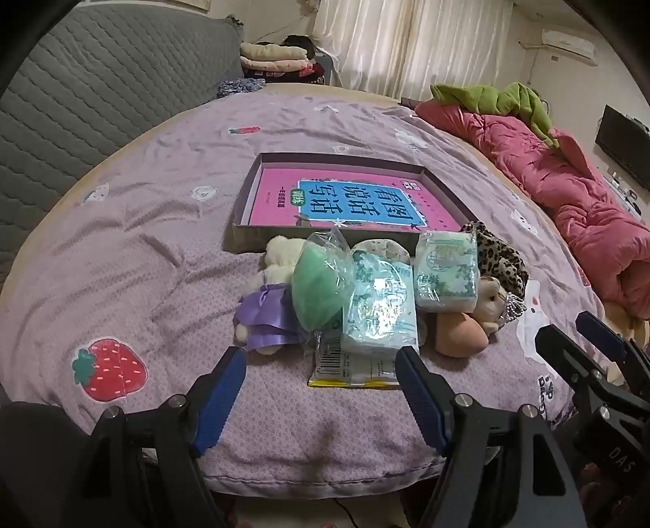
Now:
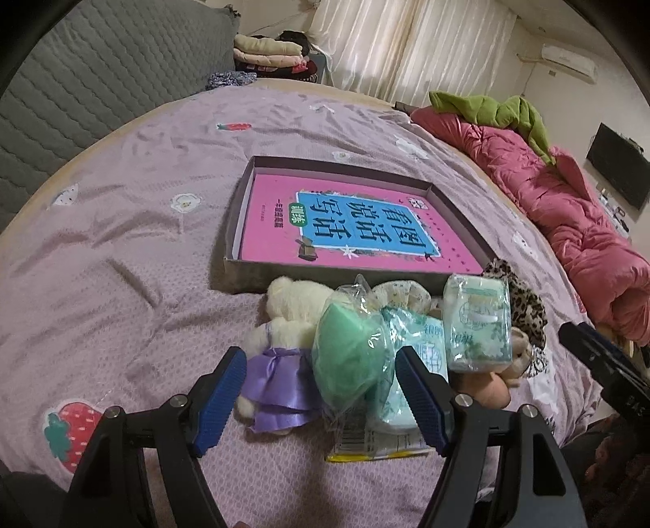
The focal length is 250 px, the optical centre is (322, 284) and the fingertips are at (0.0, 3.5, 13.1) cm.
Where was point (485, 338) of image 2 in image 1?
[450, 278]
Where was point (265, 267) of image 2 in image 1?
[265, 230]
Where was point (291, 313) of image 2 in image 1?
[282, 261]
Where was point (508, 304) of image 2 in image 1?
[475, 251]
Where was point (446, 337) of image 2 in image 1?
[414, 278]
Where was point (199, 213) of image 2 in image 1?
[215, 200]
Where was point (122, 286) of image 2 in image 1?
[152, 254]
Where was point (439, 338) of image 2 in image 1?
[406, 277]
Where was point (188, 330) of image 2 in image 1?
[203, 282]
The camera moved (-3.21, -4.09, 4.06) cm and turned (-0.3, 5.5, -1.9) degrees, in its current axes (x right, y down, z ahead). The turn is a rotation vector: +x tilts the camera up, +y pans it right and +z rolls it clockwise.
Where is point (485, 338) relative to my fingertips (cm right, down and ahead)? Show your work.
In image 1: (450, 278)
Lens distortion: too large to triangulate
Depth ≈ 14.6 cm
Right of the camera ≈ 11.5 cm
Down from the camera ≈ 3.8 cm
From the fingertips = (right, down, depth) − fingertips = (11.5, 3.8, 14.6) − (0.0, 3.5, 13.1) = (11.5, 0.3, 1.5) cm
Between the fingers? no
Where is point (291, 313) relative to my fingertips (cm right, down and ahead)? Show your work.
In image 1: (282, 261)
Lens distortion: small
Without the rotation = (282, 261) rotated by (0.3, -5.5, 1.9) degrees = (258, 257)
Shift in y = 257 − 313 = -56 px
Pixels from centre = 257 − 284 = -27 px
Depth = (focal length × move down − pixels from centre × move ahead) ÷ shift = (250 × (-4.09) − (-27) × 4.06) ÷ (-56) = (-1022.5 − (-109.62)) ÷ (-56) = -912.88 ÷ (-56) = 16.3 cm
Right of the camera = (x − centre x) × depth ÷ focal length = (291 − 322) × 16.3 ÷ 250 = -2.0 cm
Down from the camera = (y − centre y) × depth ÷ focal length = (313 − 284) × 16.3 ÷ 250 = 1.9 cm
From the fingertips = (right, down, depth) − fingertips = (-2.0, 1.9, 16.3) − (0.0, 3.5, 13.1) = (-2.0, -1.6, 3.2) cm
Between the fingers? no
